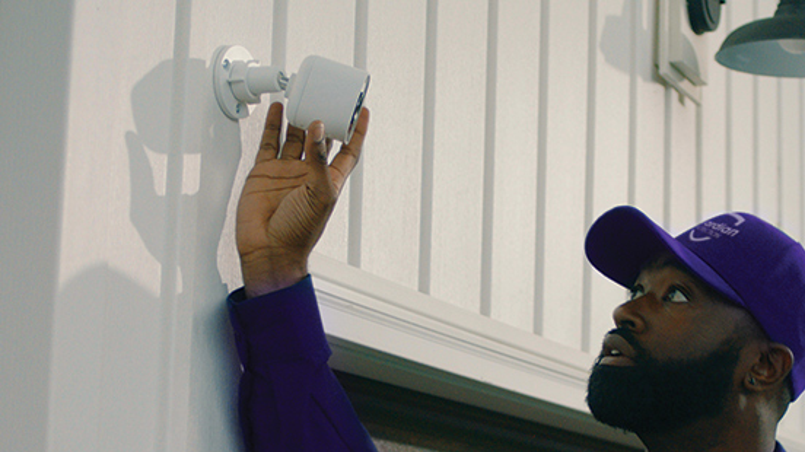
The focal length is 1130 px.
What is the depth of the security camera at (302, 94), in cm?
134.1
